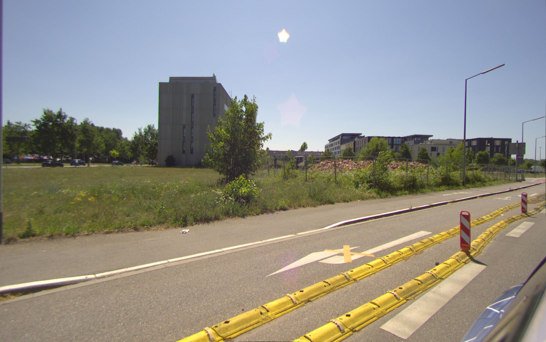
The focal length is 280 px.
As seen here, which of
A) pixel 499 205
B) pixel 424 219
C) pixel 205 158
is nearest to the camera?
pixel 424 219

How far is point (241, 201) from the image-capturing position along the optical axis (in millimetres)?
8966

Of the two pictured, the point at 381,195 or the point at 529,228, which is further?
the point at 381,195

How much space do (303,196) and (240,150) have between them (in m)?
6.42

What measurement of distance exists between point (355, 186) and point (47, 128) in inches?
2311

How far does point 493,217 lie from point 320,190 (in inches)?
219

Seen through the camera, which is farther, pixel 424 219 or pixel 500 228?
pixel 424 219

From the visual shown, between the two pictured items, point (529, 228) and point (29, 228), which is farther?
point (529, 228)

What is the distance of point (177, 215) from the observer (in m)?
7.12

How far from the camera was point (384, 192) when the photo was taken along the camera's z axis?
14068 mm

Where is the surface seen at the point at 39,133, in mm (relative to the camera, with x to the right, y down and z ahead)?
(-41591, -5874, 50991)

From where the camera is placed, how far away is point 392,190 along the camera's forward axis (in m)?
15.2

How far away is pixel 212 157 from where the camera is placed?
15987 millimetres

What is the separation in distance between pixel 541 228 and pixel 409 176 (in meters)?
9.03

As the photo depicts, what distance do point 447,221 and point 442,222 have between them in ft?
1.43

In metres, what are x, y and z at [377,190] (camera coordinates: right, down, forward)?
(5.22, 1.07, 13.61)

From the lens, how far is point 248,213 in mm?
8307

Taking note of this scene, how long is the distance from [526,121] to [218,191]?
51.0m

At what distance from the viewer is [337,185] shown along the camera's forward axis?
1661cm

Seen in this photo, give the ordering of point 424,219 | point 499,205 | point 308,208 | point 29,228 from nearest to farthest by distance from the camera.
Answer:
point 29,228 < point 424,219 < point 308,208 < point 499,205

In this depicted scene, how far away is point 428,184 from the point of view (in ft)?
60.6

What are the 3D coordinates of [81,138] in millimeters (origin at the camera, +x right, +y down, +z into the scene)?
(-39789, -5848, 59876)

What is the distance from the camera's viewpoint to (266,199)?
900 cm
